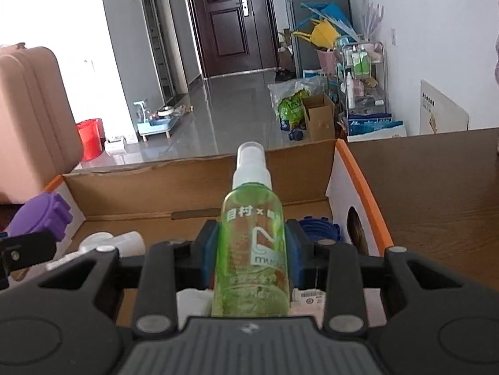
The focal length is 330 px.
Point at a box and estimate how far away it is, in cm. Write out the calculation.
Location: (319, 109)
Endpoints: (304, 120), (334, 115)
Size in the image = sqrt((334 - 304)^2 + (120 - 115)^2) = 30 px
Actual size ≈ 19.7 cm
Distance = focal length * actual size / size in the image = 330 * 19.7 / 30 = 216.7 cm
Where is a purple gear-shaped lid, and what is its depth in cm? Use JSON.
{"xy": [46, 210], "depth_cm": 17.8}
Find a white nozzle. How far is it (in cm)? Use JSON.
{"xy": [251, 170], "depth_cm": 16.7}
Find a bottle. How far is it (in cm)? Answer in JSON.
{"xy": [251, 286], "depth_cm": 10.8}
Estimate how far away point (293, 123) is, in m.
2.450
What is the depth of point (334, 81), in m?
2.297
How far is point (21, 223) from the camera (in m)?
0.174
